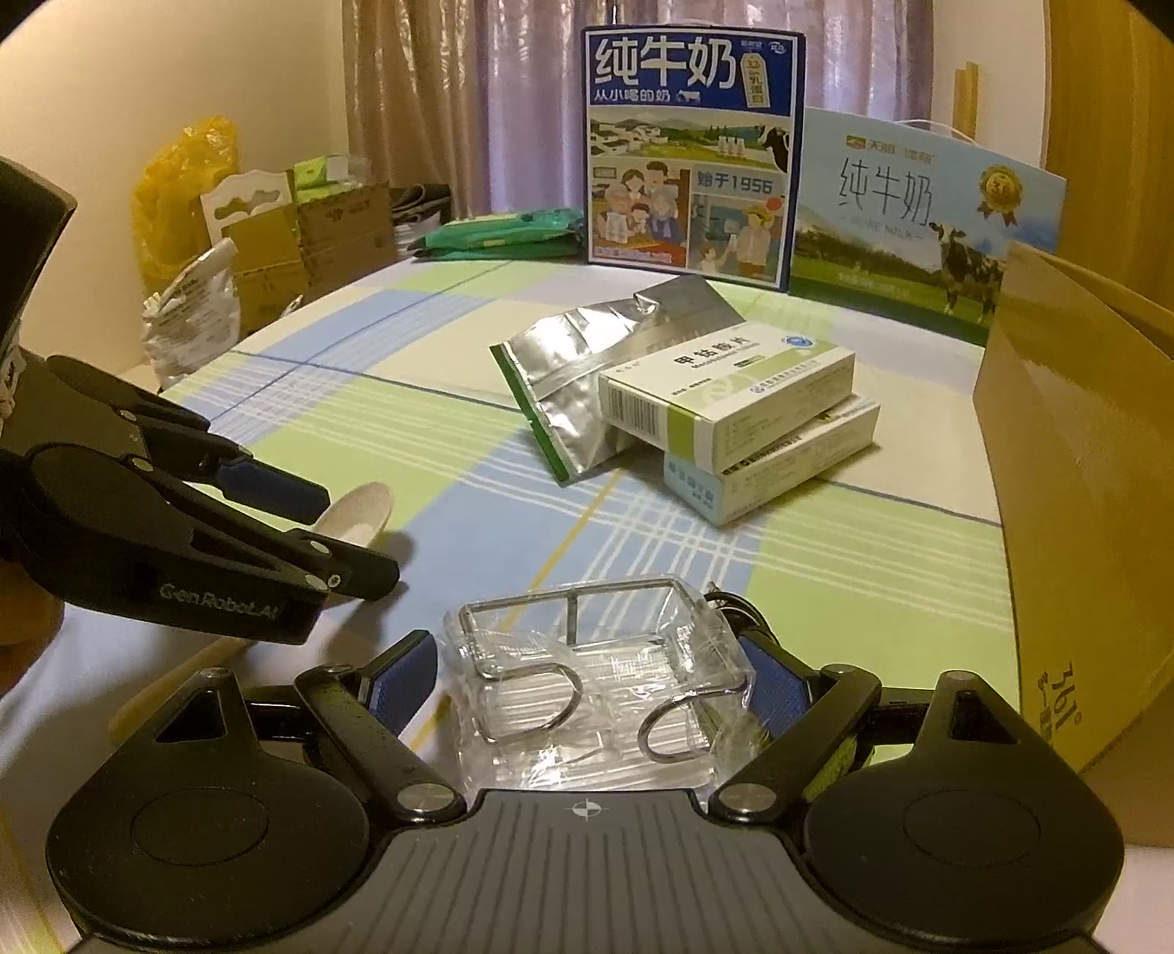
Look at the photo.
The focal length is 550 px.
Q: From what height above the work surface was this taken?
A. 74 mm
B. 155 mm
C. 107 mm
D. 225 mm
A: B.
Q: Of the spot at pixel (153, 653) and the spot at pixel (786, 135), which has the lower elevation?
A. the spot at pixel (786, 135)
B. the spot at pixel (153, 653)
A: B.
